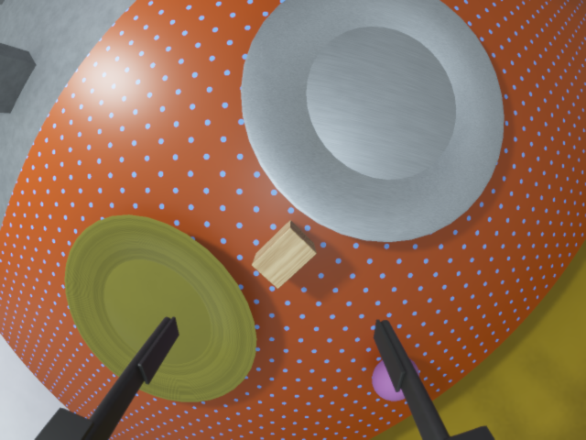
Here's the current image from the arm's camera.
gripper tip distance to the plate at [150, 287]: 8.4 inches
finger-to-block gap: 4.6 inches
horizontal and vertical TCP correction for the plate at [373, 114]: right by 3.2 inches; up by 4.8 inches
